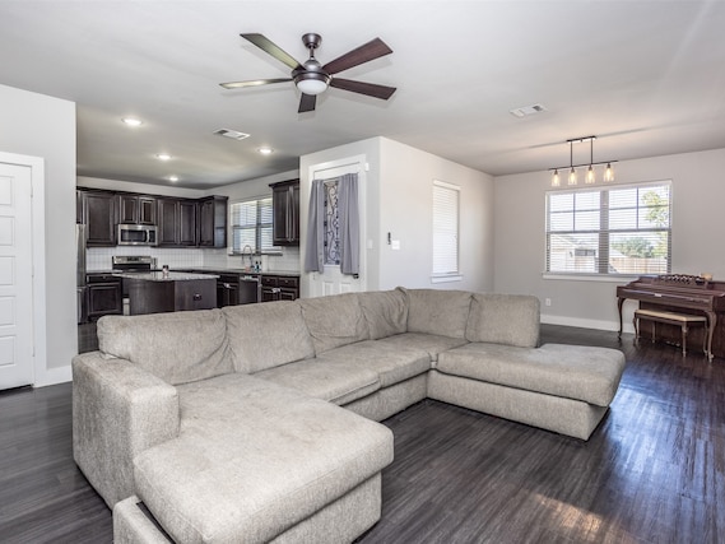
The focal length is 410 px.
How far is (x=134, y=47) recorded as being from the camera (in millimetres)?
2884

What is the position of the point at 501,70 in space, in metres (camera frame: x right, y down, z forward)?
(1.10, -1.60, 3.34)

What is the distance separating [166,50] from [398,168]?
3209mm

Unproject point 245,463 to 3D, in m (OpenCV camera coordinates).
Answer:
(-0.42, 0.68, 1.46)

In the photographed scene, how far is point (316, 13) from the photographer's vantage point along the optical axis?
2.51m

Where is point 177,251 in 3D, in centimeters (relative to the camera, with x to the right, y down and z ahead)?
(-409, -45, 898)

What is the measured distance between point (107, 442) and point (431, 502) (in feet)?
5.07

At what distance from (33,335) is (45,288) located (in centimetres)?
43

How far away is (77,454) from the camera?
2227mm

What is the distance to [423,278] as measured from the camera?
6008mm

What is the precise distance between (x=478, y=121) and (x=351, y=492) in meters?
4.10

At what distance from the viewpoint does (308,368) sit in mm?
2727

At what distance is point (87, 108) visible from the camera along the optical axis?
406 cm

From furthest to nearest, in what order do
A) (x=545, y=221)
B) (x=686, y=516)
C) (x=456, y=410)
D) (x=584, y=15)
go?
(x=545, y=221) > (x=456, y=410) > (x=584, y=15) > (x=686, y=516)

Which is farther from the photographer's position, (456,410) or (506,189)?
(506,189)

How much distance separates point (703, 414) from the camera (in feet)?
10.7

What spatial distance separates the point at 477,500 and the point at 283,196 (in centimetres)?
562

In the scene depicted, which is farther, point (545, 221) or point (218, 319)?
point (545, 221)

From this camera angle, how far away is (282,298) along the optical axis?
21.0 feet

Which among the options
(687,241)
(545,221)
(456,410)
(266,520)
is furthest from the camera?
(545,221)

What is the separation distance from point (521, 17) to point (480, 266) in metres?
5.28

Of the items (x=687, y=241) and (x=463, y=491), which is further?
(x=687, y=241)

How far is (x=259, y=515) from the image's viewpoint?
4.18 ft
